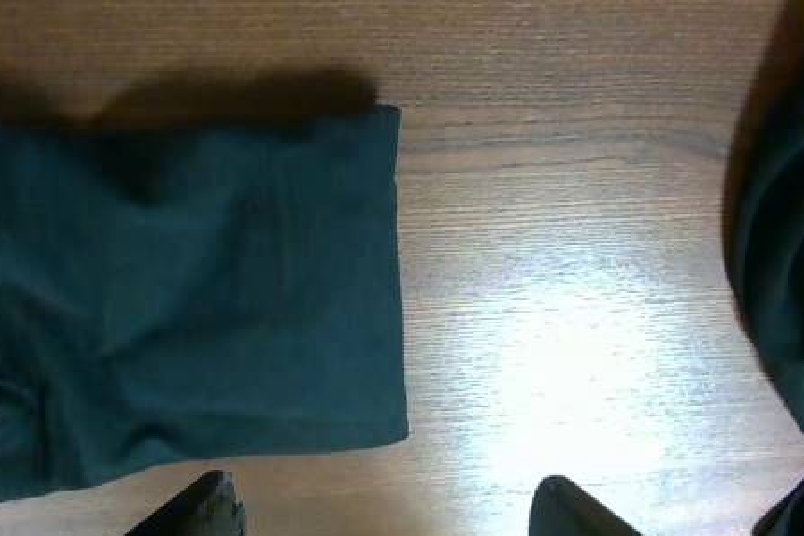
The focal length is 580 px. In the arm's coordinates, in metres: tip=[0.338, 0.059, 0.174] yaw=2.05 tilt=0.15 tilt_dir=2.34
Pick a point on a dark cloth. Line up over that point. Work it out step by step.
Dark cloth: pixel (108, 301)
Spot straight below the gripper: (332, 235)
Offset right in the image ≈ -0.092 m
Offset up in the image ≈ -0.025 m
Image right, in the arm's axes = (cos(yaw), sin(yaw)) = (cos(2.05), sin(2.05)) = (-0.461, 0.887)
Image up, in the arm's axes = (-sin(yaw), cos(yaw)) = (-0.887, -0.461)
Move = offset right × image right + offset up × image up = -0.092 × (-0.461, 0.887) + (-0.025) × (-0.887, -0.461) = (0.065, -0.070) m
New position = tip + move = (0.338, 0.059) + (0.065, -0.070) = (0.403, -0.011) m
Length of the move = √(0.065² + (-0.070)²) = 0.096 m
Already lined up (within 0.02 m)? 0.096 ≥ 0.02, so no
